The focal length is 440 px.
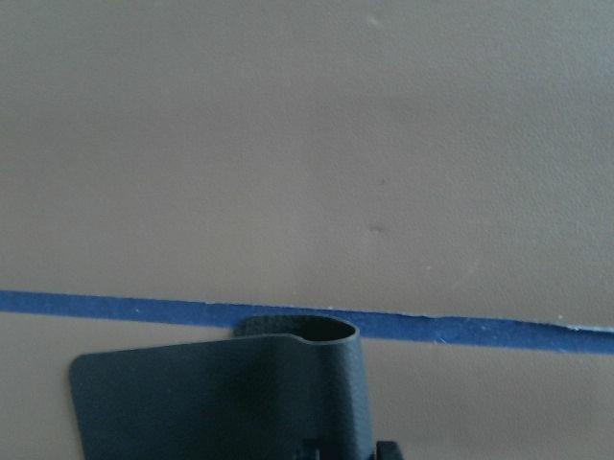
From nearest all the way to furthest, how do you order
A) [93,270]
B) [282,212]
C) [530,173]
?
1. [530,173]
2. [282,212]
3. [93,270]

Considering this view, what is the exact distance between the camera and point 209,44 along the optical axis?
0.168 meters

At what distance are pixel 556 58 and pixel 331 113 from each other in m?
0.074

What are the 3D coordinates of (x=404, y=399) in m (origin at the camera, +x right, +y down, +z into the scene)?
(0.035, 0.061, 0.159)

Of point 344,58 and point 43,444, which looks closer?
point 344,58

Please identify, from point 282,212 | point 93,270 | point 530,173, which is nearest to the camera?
point 530,173

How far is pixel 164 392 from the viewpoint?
0.563 feet

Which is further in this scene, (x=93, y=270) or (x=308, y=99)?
(x=93, y=270)

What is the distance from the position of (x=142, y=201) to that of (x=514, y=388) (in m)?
0.154

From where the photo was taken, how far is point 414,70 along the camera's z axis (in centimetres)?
15.1

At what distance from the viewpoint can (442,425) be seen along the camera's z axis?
6.18 inches

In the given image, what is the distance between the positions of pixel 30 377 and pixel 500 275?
20.2 centimetres

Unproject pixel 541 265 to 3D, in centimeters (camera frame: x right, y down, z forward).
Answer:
(7.7, 1.2, 14.6)

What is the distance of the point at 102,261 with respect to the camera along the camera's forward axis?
185 mm

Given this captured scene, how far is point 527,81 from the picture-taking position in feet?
0.471

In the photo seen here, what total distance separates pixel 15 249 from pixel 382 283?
160 millimetres

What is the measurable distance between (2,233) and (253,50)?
13.8cm

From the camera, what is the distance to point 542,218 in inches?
5.71

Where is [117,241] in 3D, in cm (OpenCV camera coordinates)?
(-7.9, 0.6, 18.3)

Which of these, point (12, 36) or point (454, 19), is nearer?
point (454, 19)

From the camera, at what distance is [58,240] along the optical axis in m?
0.190

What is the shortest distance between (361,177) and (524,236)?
0.058 metres

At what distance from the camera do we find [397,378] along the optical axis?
15.9cm
